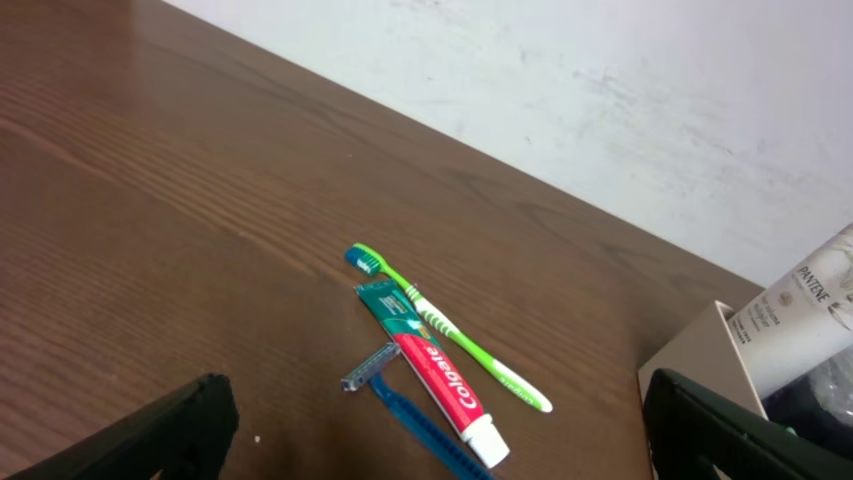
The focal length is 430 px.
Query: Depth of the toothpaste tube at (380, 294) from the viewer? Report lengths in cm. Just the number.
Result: 30.8
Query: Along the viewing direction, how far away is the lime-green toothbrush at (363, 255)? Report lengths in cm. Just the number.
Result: 33.6
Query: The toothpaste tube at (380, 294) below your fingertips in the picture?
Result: no
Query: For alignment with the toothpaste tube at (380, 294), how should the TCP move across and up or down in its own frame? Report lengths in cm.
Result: left 3.5 / down 9.7
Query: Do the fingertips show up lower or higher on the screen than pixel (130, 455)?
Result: higher
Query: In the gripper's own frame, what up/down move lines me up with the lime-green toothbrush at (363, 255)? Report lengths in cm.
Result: down 8.6
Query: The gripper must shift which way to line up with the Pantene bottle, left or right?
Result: right
